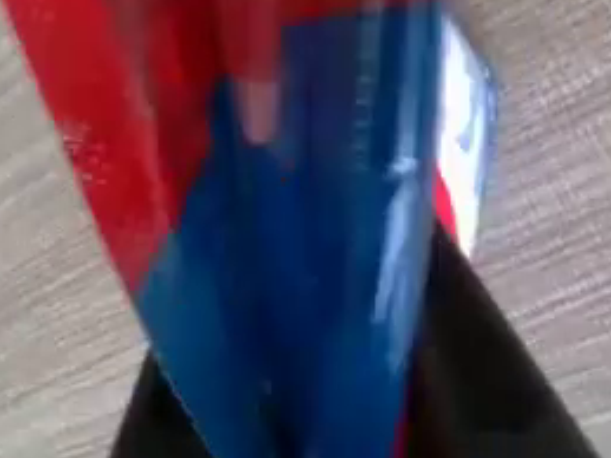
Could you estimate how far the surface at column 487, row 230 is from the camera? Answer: 19.7 cm.
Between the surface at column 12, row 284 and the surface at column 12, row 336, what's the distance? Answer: 2.1 cm.
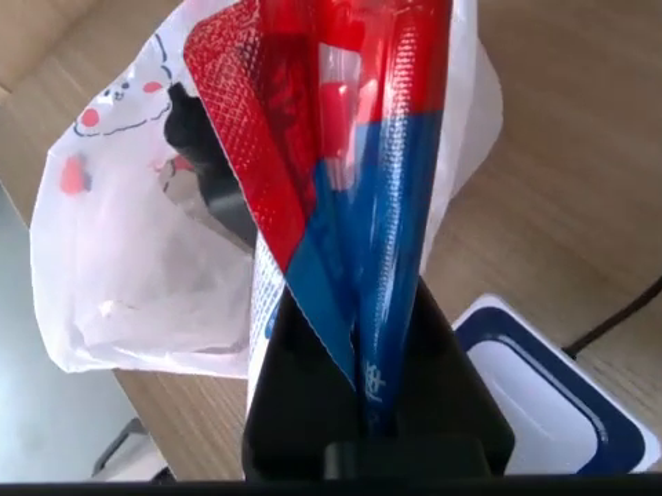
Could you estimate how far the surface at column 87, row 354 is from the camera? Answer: 25.6 cm.
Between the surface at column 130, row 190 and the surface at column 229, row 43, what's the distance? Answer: 28.2 cm.
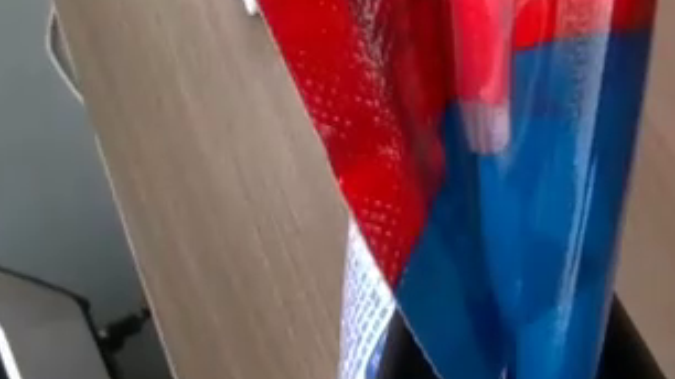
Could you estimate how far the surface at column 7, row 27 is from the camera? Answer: 127.4 cm.
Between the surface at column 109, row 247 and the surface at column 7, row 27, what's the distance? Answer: 43.0 cm.
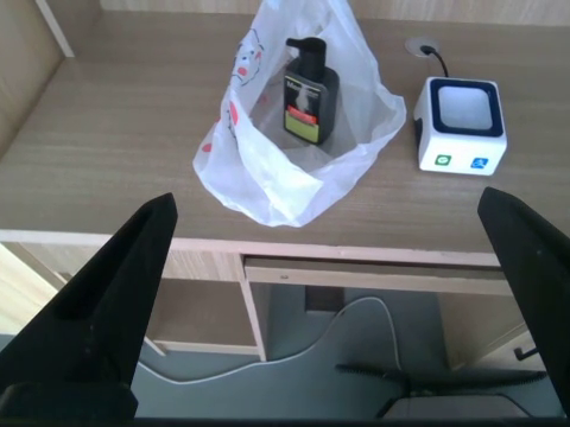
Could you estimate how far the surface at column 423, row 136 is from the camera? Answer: 49.1 cm.
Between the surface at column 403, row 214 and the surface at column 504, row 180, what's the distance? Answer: 14.7 cm.
